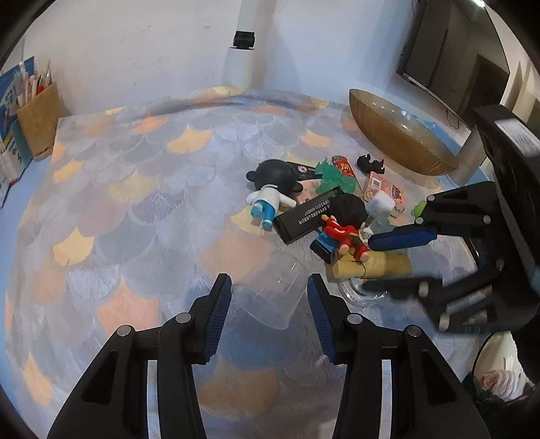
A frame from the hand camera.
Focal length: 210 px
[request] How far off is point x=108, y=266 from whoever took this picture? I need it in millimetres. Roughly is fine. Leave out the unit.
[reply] 129
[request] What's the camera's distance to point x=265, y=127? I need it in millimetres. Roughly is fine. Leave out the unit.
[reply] 263
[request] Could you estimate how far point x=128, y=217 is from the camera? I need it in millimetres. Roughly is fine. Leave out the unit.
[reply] 160
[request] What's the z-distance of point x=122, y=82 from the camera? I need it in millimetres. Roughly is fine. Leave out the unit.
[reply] 242
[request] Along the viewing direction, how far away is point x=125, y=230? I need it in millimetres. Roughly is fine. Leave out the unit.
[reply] 152
